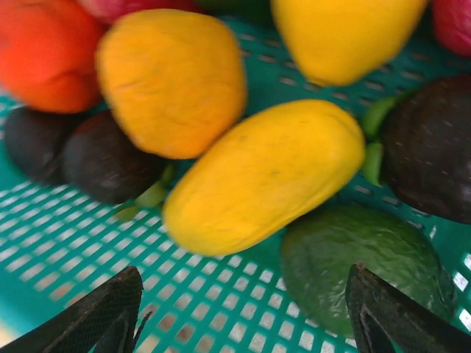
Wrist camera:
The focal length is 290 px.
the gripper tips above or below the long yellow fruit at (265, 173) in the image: below
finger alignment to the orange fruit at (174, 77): 3.0 cm left / 5.8 cm up
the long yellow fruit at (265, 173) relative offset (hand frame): 0.9 cm right / 2.1 cm up / 3.9 cm forward
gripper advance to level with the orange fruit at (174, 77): 5.6 cm
